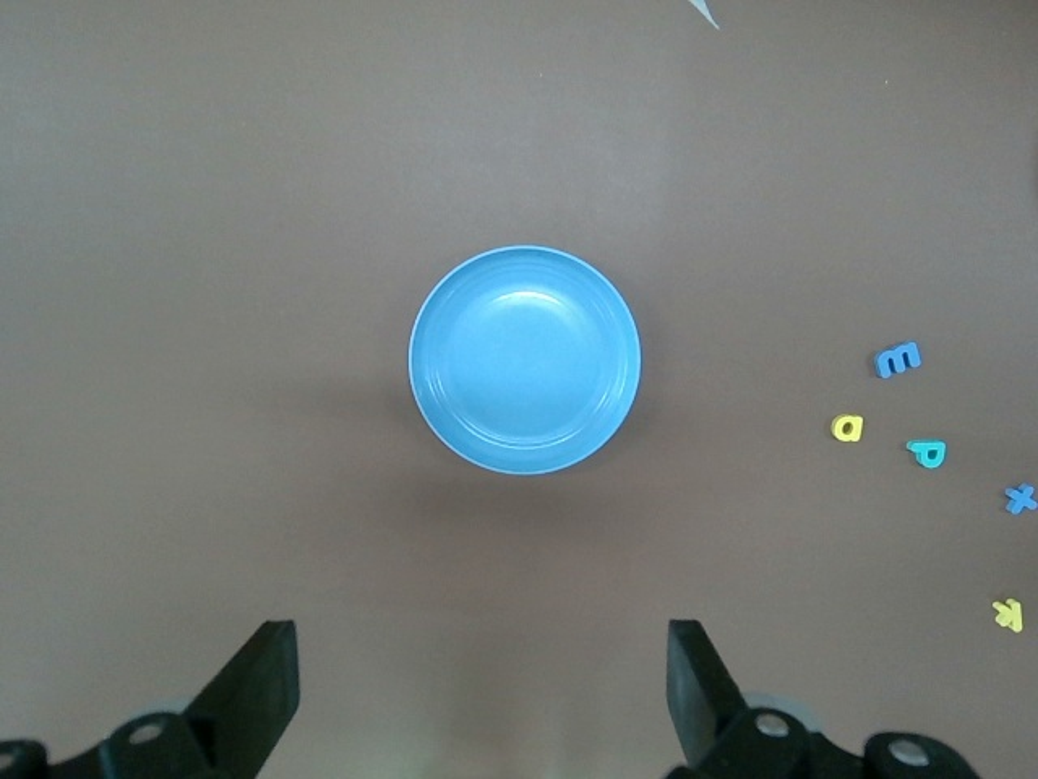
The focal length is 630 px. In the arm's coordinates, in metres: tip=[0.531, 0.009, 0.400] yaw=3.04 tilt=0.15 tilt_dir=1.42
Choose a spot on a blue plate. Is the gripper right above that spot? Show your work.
Blue plate: at (524, 357)
Where the gripper would land: (515, 361)
Gap right in the image ≈ 0.008 m
Gap up in the image ≈ 0.003 m
Image right, in the arm's axes = (cos(yaw), sin(yaw)) = (cos(3.04), sin(3.04)) = (-0.995, 0.101)
Image up, in the arm's axes = (-sin(yaw), cos(yaw)) = (-0.101, -0.995)
Move = gap right × image right + gap up × image up = 0.008 × (-0.995, 0.101) + 0.003 × (-0.101, -0.995) = (-0.008, -0.002) m
Goal = tip + move = (0.531, 0.009) + (-0.008, -0.002) = (0.523, 0.007) m
Distance to move = √((-0.008)² + (-0.002)²) = 0.008 m
Lined up (within 0.02 m)? 0.008 < 0.02, so yes
